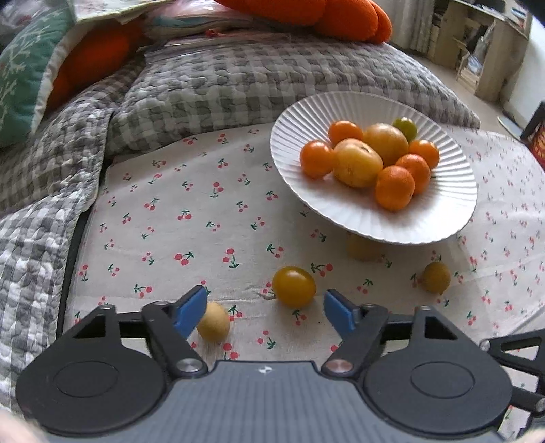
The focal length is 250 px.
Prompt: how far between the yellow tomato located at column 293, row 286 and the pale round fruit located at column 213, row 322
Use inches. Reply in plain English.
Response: As the crow flies, the yellow tomato located at column 293, row 286 to the pale round fruit located at column 213, row 322 is 2.4 inches.

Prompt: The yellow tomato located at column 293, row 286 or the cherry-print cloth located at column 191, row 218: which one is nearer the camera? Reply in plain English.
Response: Measured from the camera, the closer of the yellow tomato located at column 293, row 286 and the cherry-print cloth located at column 191, row 218 is the yellow tomato.

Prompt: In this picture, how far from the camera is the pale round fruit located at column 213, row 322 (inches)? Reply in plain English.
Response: Seen from the camera, the pale round fruit located at column 213, row 322 lies at a depth of 6.4 inches.

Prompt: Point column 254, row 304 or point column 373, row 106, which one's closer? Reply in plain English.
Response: Between point column 254, row 304 and point column 373, row 106, the nearer to the camera turns out to be point column 254, row 304.

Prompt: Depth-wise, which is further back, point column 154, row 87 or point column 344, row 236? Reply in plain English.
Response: Depth comparison of point column 154, row 87 and point column 344, row 236: the farther is point column 154, row 87.

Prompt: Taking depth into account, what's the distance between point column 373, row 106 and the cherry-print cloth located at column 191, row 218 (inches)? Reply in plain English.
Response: The Euclidean distance from point column 373, row 106 to the cherry-print cloth located at column 191, row 218 measures 9.6 inches.

